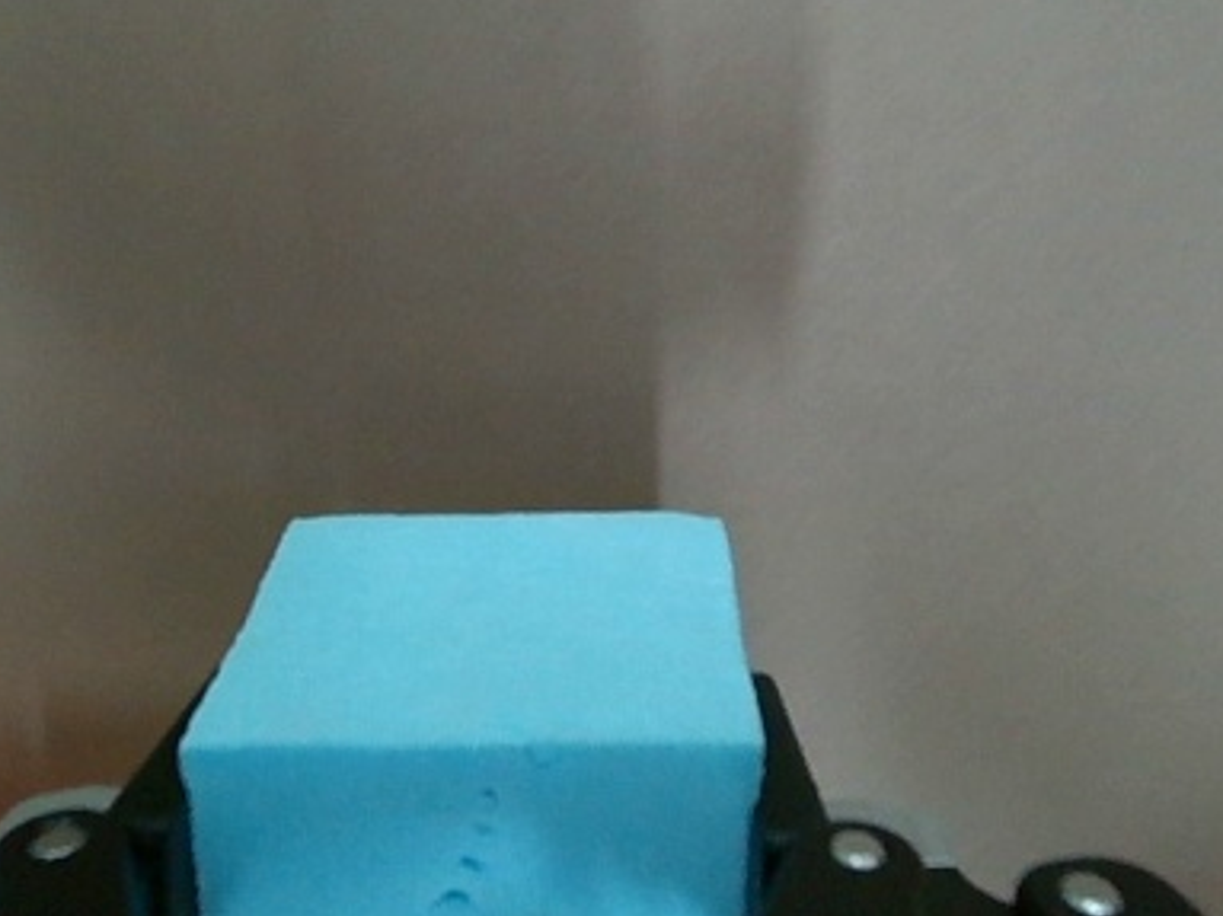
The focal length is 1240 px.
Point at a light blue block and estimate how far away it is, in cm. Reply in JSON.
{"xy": [474, 745], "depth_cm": 12.1}
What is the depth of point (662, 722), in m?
0.124
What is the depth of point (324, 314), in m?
0.225
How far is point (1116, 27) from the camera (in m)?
0.206
